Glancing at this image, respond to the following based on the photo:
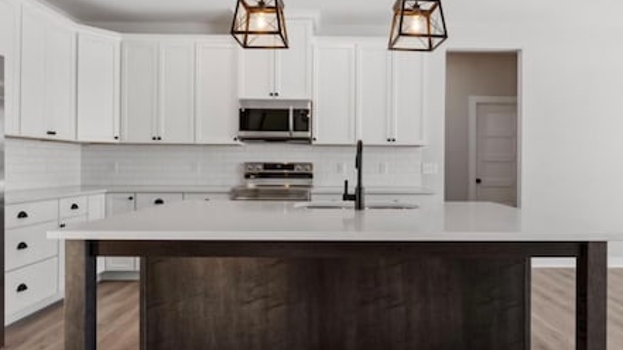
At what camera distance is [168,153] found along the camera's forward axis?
5.38 m

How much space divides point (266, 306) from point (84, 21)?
13.8ft

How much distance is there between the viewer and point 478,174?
6.86m

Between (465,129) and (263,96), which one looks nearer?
(263,96)

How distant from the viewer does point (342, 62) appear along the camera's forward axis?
4984mm

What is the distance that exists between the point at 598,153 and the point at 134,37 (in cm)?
489

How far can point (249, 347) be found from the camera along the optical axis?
255cm

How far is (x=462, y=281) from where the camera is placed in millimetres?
2482

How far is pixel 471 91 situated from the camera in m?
6.98

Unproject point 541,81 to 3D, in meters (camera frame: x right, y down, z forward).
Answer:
(2.45, -1.00, 5.39)

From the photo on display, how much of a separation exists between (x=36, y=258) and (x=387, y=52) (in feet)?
11.2

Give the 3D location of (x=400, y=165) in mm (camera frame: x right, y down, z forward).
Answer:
(924, -96, 5330)

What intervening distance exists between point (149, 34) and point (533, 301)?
4.28 m

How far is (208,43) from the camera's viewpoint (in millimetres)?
5019

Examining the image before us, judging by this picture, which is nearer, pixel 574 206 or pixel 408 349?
pixel 408 349

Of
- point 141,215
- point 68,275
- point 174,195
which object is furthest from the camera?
point 174,195

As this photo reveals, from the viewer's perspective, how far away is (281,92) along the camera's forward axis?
4.93 meters

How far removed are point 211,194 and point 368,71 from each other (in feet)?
6.19

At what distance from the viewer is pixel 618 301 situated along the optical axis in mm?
4027

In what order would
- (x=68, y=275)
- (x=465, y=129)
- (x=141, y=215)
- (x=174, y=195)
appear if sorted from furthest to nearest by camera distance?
(x=465, y=129), (x=174, y=195), (x=141, y=215), (x=68, y=275)

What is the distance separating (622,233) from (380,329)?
47.6 inches

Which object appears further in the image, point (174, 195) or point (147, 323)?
point (174, 195)

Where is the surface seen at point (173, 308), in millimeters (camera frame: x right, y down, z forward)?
(-661, 640, 2547)
